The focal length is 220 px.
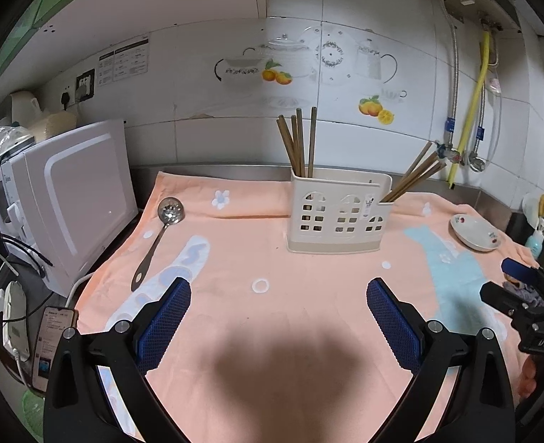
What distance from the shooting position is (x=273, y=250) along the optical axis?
0.400 meters

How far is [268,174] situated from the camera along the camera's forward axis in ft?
1.588

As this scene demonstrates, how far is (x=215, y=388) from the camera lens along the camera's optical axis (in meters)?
0.178

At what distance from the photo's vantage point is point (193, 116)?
439 millimetres

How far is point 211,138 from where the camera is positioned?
0.467m

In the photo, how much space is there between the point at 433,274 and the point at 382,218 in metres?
0.160

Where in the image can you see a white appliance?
[69,197]

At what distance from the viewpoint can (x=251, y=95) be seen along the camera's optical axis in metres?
0.421

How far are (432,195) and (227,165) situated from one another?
56.0 centimetres

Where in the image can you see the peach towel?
[276, 300]

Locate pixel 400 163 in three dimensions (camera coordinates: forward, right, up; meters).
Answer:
(0.495, 0.339, 0.151)

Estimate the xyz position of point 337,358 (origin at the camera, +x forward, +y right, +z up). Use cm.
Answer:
(21.6, 7.7, -16.4)

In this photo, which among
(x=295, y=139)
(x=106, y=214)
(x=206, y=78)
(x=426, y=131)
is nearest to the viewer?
(x=295, y=139)

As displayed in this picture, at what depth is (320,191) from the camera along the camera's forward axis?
1.100ft

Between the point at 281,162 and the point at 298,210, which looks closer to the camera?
the point at 298,210

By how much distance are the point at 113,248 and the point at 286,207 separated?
1.294 ft

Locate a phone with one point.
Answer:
[50, 340]

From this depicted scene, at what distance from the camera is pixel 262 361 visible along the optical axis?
0.214 metres

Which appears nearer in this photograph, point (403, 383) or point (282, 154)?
point (403, 383)

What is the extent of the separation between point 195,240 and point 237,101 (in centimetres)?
30.8

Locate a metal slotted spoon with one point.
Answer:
(157,238)

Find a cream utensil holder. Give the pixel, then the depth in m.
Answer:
(338, 213), 0.355 m
